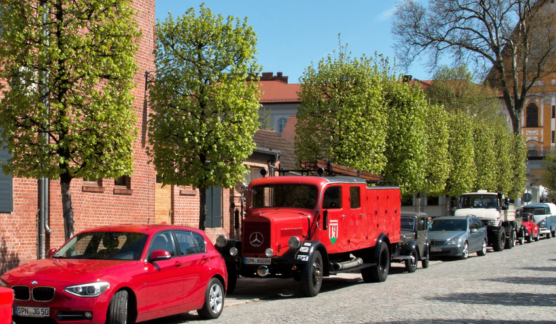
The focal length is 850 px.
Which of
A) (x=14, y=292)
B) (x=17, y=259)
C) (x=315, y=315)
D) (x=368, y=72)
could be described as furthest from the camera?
(x=368, y=72)

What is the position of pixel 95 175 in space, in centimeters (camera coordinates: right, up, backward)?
(-354, -28, -1636)

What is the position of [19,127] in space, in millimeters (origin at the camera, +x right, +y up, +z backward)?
(-5029, 641, -16112)

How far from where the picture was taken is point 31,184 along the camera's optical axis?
2052 centimetres

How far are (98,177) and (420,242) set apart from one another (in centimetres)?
1286

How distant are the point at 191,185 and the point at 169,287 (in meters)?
8.20

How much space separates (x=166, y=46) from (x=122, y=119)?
17.9 feet

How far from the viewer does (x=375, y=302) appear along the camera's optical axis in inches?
669

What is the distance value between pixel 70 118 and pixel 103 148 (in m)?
0.88

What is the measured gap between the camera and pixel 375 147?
29398 mm

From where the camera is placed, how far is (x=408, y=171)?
111 feet

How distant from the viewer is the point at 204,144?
20158 mm

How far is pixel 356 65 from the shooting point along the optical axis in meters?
29.7

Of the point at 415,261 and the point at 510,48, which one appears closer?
the point at 415,261

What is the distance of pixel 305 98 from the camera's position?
2958 centimetres

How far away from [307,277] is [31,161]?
239 inches

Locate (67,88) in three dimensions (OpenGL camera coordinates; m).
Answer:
(-4.02, 1.40, -15.91)

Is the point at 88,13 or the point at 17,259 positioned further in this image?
the point at 17,259

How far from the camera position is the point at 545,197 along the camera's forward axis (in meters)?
74.6

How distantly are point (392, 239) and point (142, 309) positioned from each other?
1187 cm

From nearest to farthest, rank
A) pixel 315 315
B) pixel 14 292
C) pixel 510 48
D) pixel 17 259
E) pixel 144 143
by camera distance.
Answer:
pixel 14 292, pixel 315 315, pixel 17 259, pixel 144 143, pixel 510 48

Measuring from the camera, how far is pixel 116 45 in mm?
16180

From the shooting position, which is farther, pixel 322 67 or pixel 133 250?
pixel 322 67
